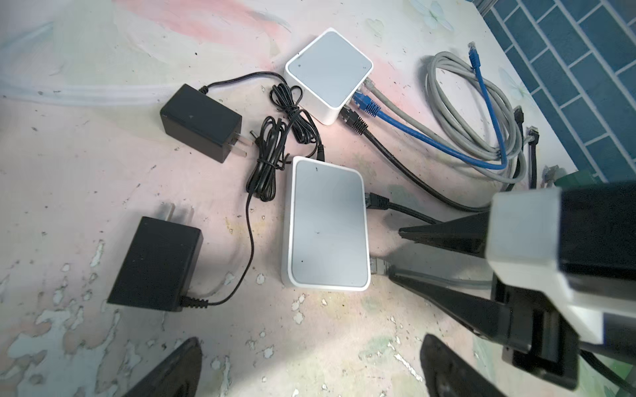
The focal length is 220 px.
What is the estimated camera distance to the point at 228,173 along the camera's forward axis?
0.19m

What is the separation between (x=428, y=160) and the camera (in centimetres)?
29.4

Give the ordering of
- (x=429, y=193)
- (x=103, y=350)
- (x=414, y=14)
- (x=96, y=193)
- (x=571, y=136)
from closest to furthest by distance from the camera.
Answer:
1. (x=103, y=350)
2. (x=96, y=193)
3. (x=429, y=193)
4. (x=414, y=14)
5. (x=571, y=136)

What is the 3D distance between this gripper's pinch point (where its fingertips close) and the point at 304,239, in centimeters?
8.6

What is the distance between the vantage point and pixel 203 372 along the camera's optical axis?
14.4 centimetres

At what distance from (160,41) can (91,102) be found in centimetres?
8.7

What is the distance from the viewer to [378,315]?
0.20 m

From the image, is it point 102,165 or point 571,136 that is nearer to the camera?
point 102,165

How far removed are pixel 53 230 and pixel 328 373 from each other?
0.681ft

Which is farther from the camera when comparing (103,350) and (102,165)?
(102,165)

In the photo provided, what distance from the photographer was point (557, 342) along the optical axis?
0.12 metres

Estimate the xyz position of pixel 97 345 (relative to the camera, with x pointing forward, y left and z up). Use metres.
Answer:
(0.131, 0.126, -0.071)

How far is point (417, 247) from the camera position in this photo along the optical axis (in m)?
0.24

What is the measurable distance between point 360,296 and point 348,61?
0.800ft

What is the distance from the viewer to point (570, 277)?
72 millimetres

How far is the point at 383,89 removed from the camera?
31.0 cm

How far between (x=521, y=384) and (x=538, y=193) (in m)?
0.26

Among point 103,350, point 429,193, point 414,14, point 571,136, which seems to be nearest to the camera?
point 103,350

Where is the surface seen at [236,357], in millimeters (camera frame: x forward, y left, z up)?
(152, 50, -90)

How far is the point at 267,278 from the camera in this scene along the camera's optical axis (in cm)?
17.6

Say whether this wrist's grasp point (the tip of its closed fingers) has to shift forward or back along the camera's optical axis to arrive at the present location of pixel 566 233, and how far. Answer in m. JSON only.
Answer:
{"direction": "back", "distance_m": 0.020}

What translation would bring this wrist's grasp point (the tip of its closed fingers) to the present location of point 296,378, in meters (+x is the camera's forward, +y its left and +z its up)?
(0.067, 0.008, -0.058)

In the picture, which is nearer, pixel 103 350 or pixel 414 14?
pixel 103 350

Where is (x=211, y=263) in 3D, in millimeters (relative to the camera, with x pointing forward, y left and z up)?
(166, 73, -32)

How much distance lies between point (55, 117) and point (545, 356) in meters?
0.35

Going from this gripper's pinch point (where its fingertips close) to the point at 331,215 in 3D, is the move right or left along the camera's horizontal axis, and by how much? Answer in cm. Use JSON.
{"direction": "right", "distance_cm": 1.9}

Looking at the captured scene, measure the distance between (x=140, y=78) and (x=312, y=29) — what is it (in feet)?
0.72
